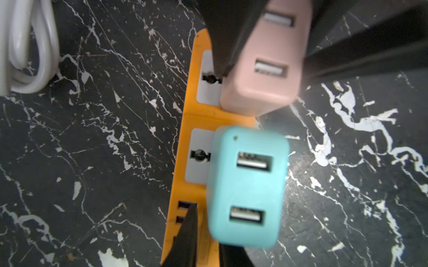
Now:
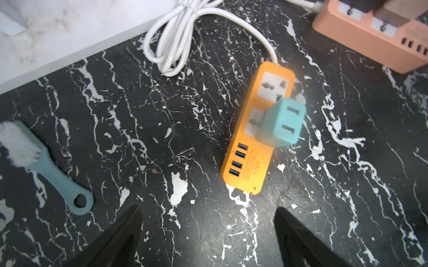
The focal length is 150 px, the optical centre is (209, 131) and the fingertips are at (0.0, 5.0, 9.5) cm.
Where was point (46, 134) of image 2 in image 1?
out of view
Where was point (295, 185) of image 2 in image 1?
[297, 216]
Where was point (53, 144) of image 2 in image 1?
out of view
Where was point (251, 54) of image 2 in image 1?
[184, 15]
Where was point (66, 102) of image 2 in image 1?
out of view
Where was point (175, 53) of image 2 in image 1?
[8, 52]
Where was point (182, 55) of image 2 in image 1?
[39, 50]
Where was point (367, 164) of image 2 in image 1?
[407, 151]
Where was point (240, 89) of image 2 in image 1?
[178, 83]
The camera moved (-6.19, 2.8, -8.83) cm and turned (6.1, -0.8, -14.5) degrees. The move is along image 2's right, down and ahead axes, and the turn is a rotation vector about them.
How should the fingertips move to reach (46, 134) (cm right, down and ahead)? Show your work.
Same point in image 1: out of view, so can't triangulate
Depth by eye: about 20.9 cm
Right of the camera = (x - centre x) * depth / focal length = (46 - 209) * 20.9 / 150 = -22.7 cm
Down from the camera = (y - centre y) * depth / focal length = (134 - 131) * 20.9 / 150 = 0.4 cm
Offset = (right, down, depth) - fingertips = (-22.7, 0.4, 20.9) - (0.0, 5.0, 9.5) = (-22.7, -4.6, 11.4) cm
Between the fingers? no
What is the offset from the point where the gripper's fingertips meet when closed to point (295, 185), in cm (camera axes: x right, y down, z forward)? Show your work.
Same point in image 1: (297, 216)
Lens distortion: small
Corrected for the turn = (297, 216) rotated by (-6.1, 0.8, 14.5) degrees = (279, 261)
Shift in y = 261 - 185 = 76 px
Pixels from centre = 261 - 131 = 130 px
Depth = (focal length * move down - pixels from centre * move ahead) / shift = (150 * 2.8 - 130 * (-8.83)) / 76 = (420 - (-1147.9)) / 76 = 1567.9 / 76 = 20.6 cm
Right of the camera: about 11.7 cm
Down from the camera: about 7.0 cm
Offset = (right, down, depth) - fingertips = (11.7, 7.0, 20.6) - (0.0, 5.0, 9.5) = (11.7, 2.0, 11.1) cm
Between the fingers? no
